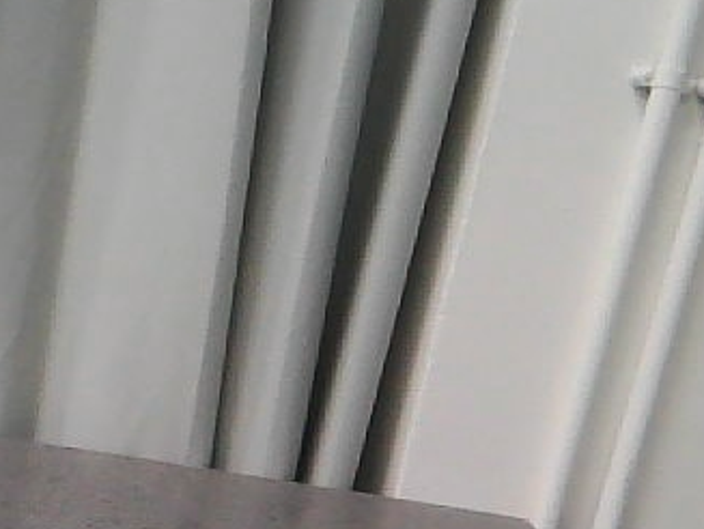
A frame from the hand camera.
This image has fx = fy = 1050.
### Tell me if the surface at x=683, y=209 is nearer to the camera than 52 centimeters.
no

